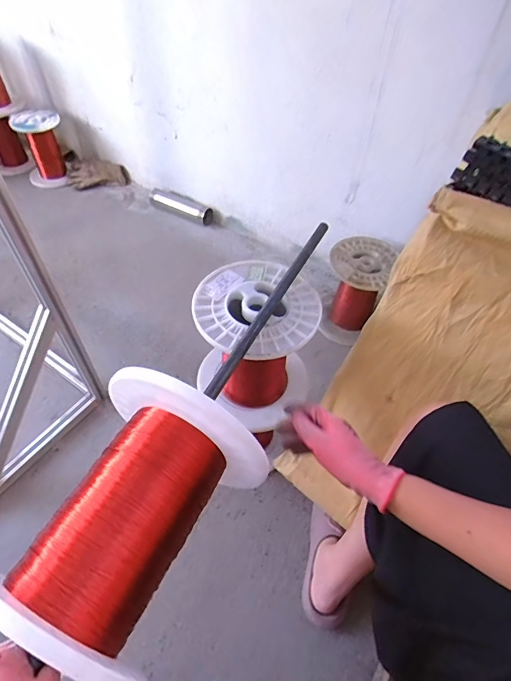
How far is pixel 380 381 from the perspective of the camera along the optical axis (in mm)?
670

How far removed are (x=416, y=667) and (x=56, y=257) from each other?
1377 millimetres

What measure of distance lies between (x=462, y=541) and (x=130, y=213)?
4.573 feet

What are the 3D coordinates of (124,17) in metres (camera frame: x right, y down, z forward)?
(-0.369, -0.912, 1.147)

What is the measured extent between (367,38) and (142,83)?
0.720 meters

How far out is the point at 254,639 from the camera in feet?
2.401

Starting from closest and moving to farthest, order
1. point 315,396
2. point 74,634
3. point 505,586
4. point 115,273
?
point 74,634
point 505,586
point 315,396
point 115,273

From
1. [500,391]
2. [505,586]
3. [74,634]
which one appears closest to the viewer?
[74,634]

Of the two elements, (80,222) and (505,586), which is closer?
(505,586)

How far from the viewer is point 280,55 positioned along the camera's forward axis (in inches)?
39.29

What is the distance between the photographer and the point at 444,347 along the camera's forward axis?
2.003ft

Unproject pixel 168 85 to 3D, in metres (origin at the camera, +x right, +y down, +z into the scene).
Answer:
(-0.259, -0.761, 1.216)

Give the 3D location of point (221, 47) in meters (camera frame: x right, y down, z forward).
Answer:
(-0.089, -0.756, 1.049)

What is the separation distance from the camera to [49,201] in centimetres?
149.3

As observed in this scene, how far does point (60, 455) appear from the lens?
3.041 feet

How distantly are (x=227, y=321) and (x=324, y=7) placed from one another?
2.557 feet

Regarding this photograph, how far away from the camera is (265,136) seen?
1.129 m

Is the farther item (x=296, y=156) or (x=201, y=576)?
(x=296, y=156)

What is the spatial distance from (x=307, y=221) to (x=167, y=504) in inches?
40.61

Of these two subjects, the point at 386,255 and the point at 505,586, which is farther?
the point at 386,255

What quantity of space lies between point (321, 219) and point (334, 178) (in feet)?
0.445

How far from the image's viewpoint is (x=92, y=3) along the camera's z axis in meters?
1.179

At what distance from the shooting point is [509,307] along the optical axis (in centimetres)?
57.9
